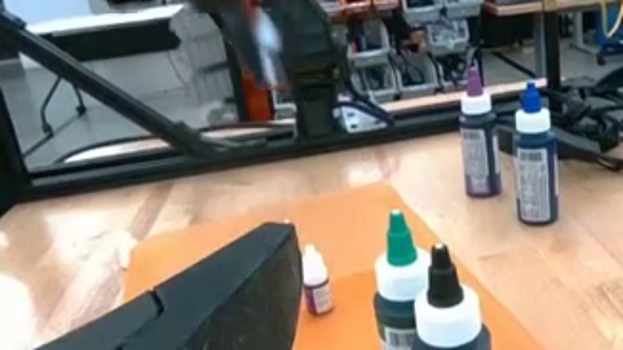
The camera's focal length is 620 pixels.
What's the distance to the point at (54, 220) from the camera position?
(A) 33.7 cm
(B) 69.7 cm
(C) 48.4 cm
(B) 69.7 cm
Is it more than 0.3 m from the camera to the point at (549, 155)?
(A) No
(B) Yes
(B) Yes
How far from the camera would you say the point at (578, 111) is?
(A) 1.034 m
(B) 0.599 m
(B) 0.599 m
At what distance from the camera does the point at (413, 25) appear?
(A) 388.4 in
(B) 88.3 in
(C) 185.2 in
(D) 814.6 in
(B) 88.3 in
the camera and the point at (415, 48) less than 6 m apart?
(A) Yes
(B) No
(A) Yes
